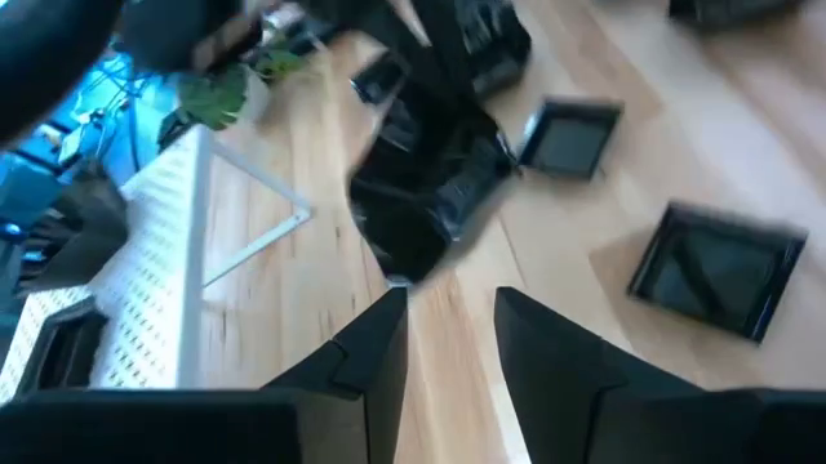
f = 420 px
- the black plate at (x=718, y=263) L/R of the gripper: right
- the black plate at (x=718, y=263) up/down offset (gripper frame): down: 1.4 inches
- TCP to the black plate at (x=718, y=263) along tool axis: 4.3 inches
